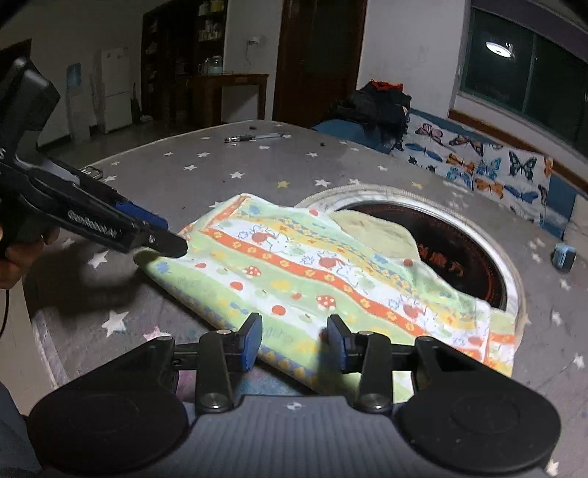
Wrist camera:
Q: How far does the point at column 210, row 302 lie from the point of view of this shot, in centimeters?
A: About 17.7 cm from the camera.
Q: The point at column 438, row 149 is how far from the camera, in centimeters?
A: Around 148.7 cm.
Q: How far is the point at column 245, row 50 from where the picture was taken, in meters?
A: 2.167 m.
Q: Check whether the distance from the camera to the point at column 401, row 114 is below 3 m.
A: Yes.
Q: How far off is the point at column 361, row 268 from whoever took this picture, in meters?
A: It's roughly 0.216 m from the lens.
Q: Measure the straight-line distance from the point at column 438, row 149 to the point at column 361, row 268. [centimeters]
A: roughly 168.4 cm
